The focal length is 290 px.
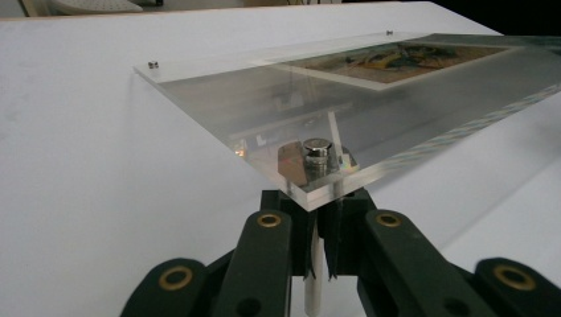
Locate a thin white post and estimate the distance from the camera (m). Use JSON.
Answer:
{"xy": [314, 291], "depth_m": 0.089}

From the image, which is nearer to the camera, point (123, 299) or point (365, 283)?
point (365, 283)

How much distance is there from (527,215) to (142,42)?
0.36 metres

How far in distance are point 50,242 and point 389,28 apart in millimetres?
463

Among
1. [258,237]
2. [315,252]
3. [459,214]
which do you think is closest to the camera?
[258,237]

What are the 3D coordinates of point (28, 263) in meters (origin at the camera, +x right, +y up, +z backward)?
(-0.113, -0.048, -0.128)

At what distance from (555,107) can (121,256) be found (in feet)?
1.47

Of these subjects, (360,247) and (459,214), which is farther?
(459,214)

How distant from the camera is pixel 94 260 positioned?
0.438ft

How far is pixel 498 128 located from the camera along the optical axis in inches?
10.80

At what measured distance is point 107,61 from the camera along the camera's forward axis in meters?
0.25

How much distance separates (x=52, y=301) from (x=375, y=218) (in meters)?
0.14

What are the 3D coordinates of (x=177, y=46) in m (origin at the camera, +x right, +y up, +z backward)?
(-0.103, 0.113, -0.290)

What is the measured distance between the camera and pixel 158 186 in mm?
168

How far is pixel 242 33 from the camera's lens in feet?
1.09

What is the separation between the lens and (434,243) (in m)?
0.17

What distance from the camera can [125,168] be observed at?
0.17m

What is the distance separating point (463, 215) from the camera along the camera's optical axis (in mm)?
188
